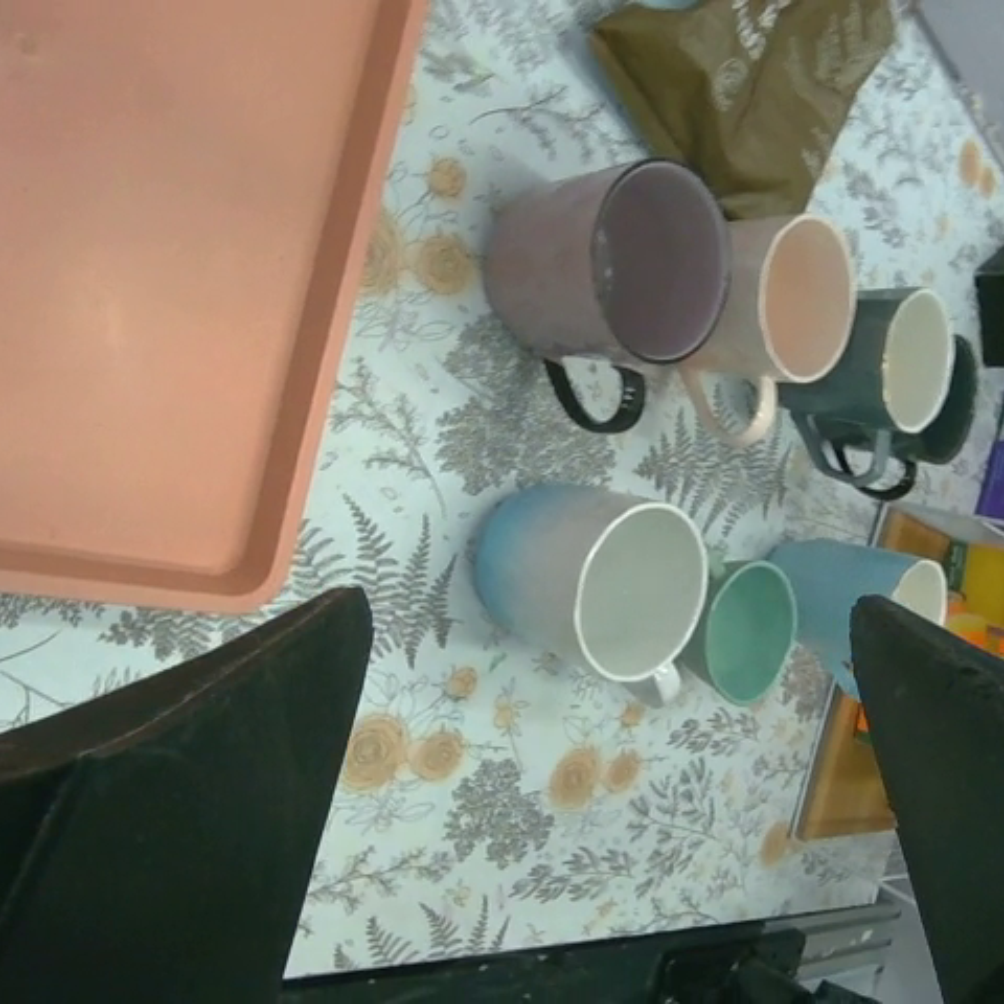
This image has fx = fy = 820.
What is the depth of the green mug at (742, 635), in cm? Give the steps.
Actual size ~ 8.9 cm
Endpoints: (720, 693), (771, 562)
Size in pixels = sqrt((771 - 720)**2 + (693 - 562)**2) = 141 px
Distance = focal length * actual size / size in pixels = 820 * 8.9 / 141 = 51.8 cm
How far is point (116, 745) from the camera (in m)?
0.077
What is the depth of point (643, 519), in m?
0.409
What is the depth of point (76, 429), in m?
0.284
